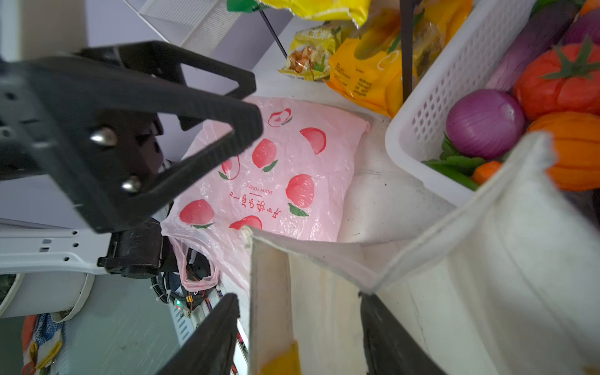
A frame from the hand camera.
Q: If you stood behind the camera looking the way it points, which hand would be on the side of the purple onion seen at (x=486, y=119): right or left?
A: right
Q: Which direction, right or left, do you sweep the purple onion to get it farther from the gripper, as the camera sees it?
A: right
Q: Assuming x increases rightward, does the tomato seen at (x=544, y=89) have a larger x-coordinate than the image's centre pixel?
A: yes
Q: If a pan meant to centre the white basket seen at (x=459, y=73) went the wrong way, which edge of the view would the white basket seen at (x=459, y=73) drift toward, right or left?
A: right
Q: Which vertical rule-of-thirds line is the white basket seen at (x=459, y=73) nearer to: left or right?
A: right
